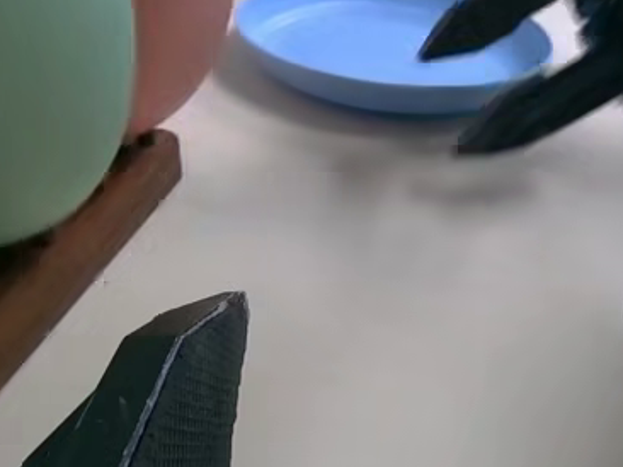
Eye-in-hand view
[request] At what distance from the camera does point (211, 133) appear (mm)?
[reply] 356 mm
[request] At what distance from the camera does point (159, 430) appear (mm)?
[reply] 69 mm
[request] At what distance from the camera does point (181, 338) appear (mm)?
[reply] 79 mm
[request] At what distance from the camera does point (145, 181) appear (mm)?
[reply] 285 mm
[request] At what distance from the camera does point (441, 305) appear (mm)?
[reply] 254 mm
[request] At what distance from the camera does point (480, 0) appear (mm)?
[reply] 336 mm
